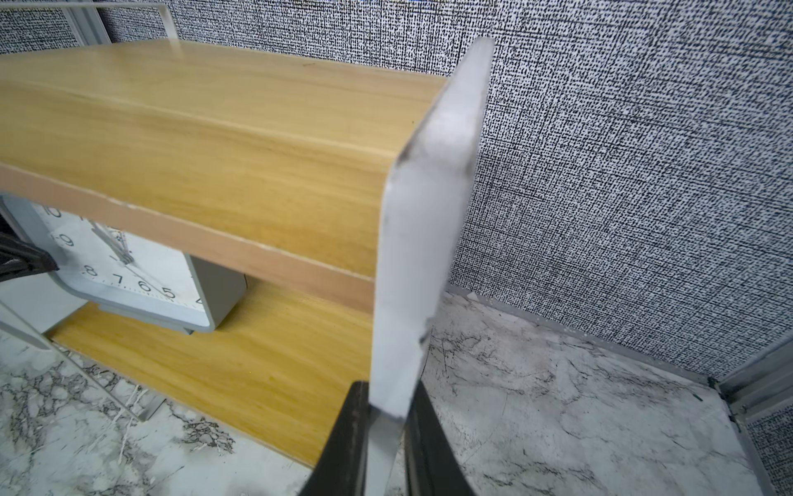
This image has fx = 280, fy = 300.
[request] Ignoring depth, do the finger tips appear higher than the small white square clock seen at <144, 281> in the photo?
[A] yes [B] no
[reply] B
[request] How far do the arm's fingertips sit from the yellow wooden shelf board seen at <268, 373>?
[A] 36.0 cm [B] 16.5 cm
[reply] B
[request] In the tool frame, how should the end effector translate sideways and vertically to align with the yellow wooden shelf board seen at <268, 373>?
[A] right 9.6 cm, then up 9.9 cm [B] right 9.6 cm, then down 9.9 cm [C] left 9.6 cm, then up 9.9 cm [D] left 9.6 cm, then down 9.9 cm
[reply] D
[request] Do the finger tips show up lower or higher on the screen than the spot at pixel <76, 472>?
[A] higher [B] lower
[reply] A
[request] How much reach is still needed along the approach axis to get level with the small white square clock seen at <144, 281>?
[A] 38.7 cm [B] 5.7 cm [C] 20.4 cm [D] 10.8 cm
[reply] D
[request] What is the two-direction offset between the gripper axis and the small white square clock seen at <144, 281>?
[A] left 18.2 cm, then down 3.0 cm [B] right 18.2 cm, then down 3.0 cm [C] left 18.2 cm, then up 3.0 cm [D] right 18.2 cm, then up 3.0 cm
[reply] A
